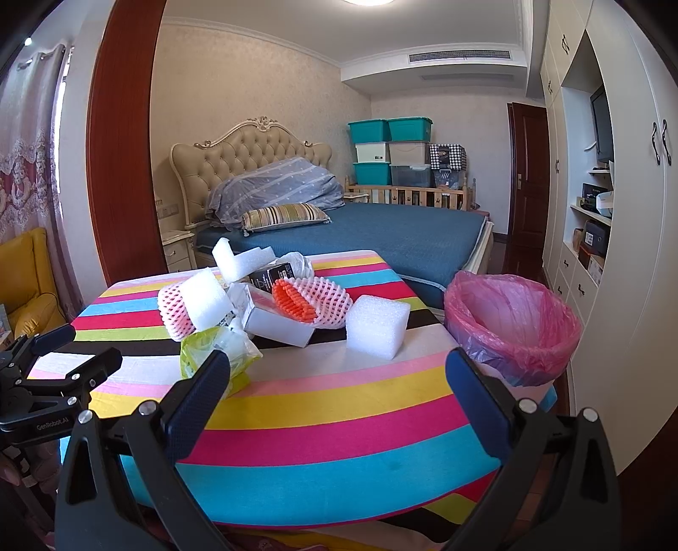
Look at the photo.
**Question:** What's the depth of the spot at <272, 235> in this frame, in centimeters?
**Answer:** 147.2cm.

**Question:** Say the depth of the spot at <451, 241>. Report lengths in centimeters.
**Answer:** 120.9cm.

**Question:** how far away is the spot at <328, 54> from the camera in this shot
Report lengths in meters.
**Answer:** 2.679m.

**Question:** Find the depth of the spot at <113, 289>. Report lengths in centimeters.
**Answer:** 54.3cm.

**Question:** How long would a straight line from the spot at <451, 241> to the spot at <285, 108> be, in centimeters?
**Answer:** 245.7cm.

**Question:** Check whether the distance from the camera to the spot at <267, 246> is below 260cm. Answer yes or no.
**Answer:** Yes.

